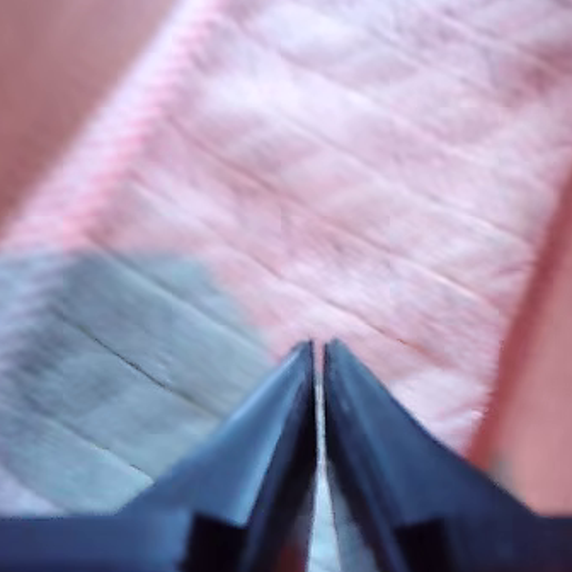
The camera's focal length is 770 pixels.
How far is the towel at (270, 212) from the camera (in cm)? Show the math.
Real size ≈ 14.5 cm
Endpoints: (118, 91), (489, 387)
Size in the image = √((489 - 118)² + (387 - 91)²) = 475 px
Distance = focal length × real size / size in the image = 770 × 14.5 / 475 = 23.5 cm
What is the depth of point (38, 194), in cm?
23.1
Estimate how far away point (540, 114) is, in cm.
25.3
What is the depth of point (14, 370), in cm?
21.4
